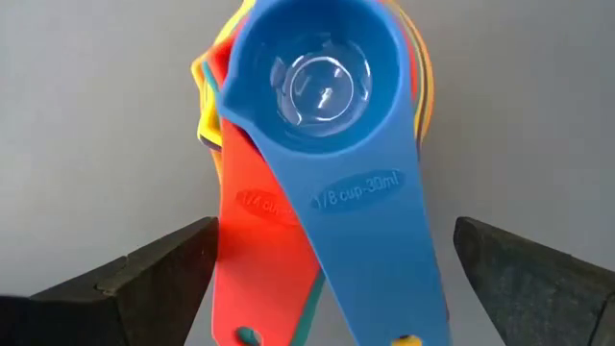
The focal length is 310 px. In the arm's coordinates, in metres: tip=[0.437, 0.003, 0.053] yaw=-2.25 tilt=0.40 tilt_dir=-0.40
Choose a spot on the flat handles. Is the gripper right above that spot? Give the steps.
Flat handles: at (288, 221)
Going straight down, the gripper lands at: (339, 230)
Gap right in the picture ≈ -0.016 m
Gap up in the picture ≈ 0.004 m
Picture right, in the arm's axes = (cos(yaw), sin(yaw)) = (cos(-2.25), sin(-2.25)) = (-0.628, -0.778)
Picture up, in the arm's axes = (-sin(yaw), cos(yaw)) = (0.778, -0.628)
Move = gap right · picture right + gap up · picture up = -0.016 · (-0.628, -0.778) + 0.004 · (0.778, -0.628) = (0.013, 0.010) m
Target = tip + move = (0.437, 0.003) + (0.013, 0.010) = (0.450, 0.013) m
Distance to move = √(0.013² + 0.010²) = 0.016 m
Lined up (within 0.02 m)? 0.016 < 0.02, so yes
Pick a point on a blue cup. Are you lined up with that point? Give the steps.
Blue cup: at (317, 72)
Going straight down, the gripper lands at: (339, 230)
Gap right in the picture ≈ -0.005 m
Gap up in the picture ≈ 0.051 m
Picture right, in the arm's axes = (cos(yaw), sin(yaw)) = (cos(-2.25), sin(-2.25)) = (-0.628, -0.778)
Picture up, in the arm's axes = (-sin(yaw), cos(yaw)) = (0.778, -0.628)
Move = gap right · picture right + gap up · picture up = -0.005 · (-0.628, -0.778) + 0.051 · (0.778, -0.628) = (0.043, -0.028) m
Target = tip + move = (0.437, 0.003) + (0.043, -0.028) = (0.480, -0.025) m
Distance to move = √(0.043² + (-0.028)²) = 0.051 m
Lined up (within 0.02 m)? 0.051 ≥ 0.02, so no
